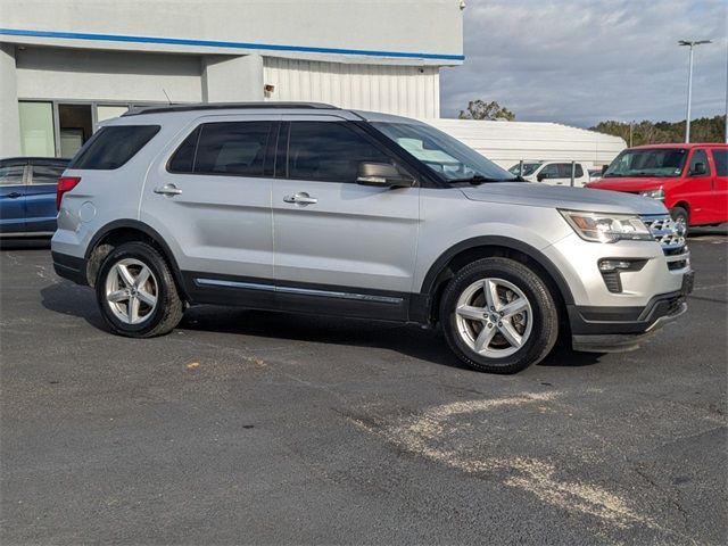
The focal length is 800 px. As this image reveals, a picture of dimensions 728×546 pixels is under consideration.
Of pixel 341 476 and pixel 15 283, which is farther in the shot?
pixel 15 283

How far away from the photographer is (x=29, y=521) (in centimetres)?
340

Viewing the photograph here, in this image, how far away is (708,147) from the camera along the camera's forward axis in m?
16.1

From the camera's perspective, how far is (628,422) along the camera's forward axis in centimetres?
467

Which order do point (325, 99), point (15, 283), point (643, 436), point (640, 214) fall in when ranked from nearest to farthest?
point (643, 436) → point (640, 214) → point (15, 283) → point (325, 99)

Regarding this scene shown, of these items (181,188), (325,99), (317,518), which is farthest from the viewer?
(325,99)

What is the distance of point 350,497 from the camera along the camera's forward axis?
3.62 m

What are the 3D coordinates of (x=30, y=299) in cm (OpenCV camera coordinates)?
(-371, 30, 890)

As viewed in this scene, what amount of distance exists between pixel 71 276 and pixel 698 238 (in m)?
13.6

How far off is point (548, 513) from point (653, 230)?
285 cm

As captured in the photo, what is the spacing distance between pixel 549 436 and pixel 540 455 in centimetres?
31

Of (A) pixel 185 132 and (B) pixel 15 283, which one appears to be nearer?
(A) pixel 185 132

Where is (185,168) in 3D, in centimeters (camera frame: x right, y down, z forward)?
(-150, -88, 674)

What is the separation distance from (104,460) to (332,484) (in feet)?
3.96

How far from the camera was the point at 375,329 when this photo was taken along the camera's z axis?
7.39m

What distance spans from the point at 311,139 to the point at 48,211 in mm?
9570

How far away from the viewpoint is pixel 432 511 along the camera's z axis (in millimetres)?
3480

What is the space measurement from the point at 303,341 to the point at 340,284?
0.95 m

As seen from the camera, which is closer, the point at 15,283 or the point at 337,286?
the point at 337,286

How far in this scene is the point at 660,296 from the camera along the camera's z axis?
5.57 meters

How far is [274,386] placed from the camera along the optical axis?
17.7 feet

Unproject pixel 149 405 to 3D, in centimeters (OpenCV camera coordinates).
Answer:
(-134, 83, 499)

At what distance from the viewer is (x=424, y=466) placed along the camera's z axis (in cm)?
397
